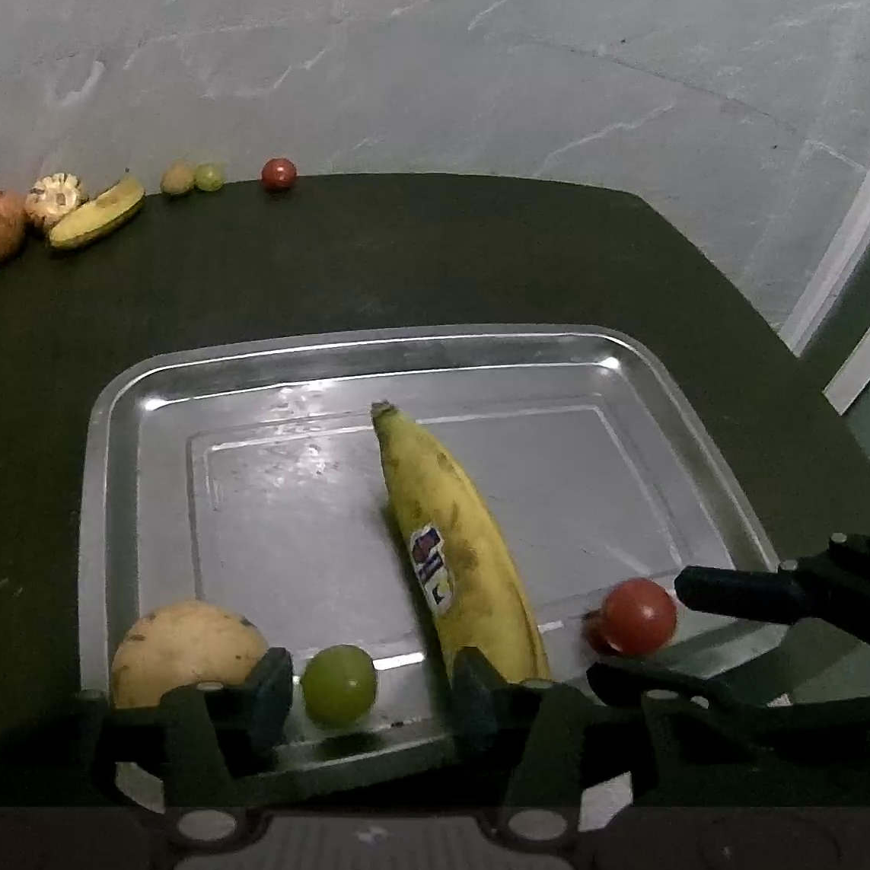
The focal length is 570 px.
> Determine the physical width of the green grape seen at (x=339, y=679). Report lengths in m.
0.025 meters
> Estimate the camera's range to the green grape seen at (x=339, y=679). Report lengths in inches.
Depth: 7.0 inches.
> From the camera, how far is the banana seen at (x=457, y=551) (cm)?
Close to 19.6 centimeters.
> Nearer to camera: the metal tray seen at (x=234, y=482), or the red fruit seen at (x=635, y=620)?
Closer: the red fruit
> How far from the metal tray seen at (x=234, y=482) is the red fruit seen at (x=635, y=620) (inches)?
6.8 inches or so.
